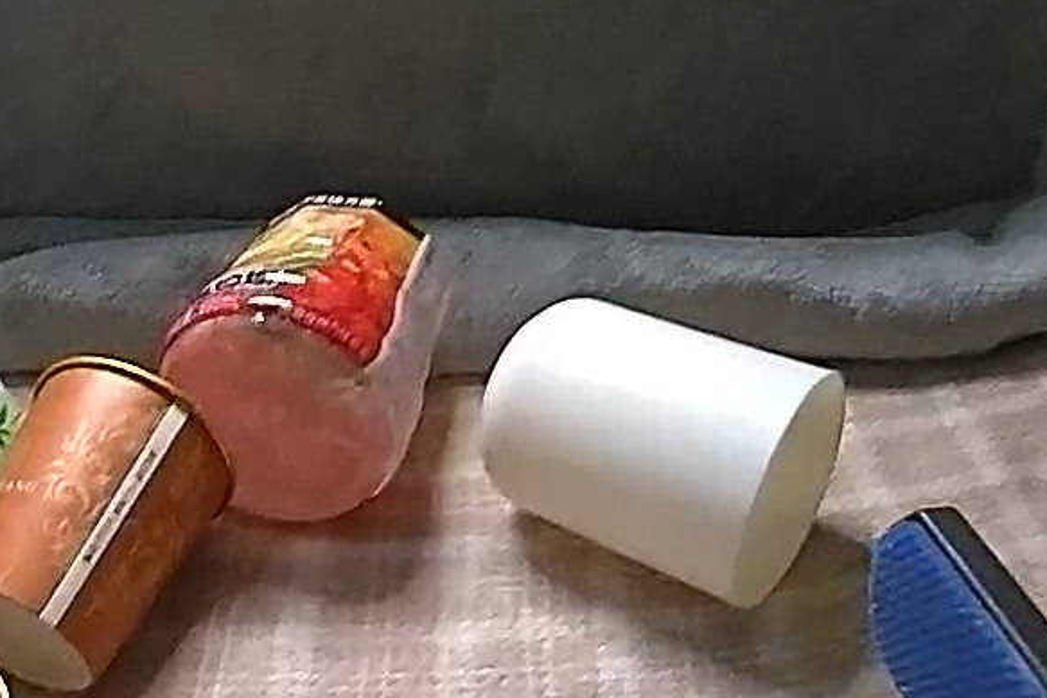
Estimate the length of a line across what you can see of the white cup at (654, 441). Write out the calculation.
Real span ~ 7.0 cm
Edges: (614, 553), (695, 328)
Apparent span = sqrt((695 - 614)**2 + (553 - 328)**2) = 239 px
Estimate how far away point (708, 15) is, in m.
0.421
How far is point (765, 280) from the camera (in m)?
0.398
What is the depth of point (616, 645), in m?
0.299
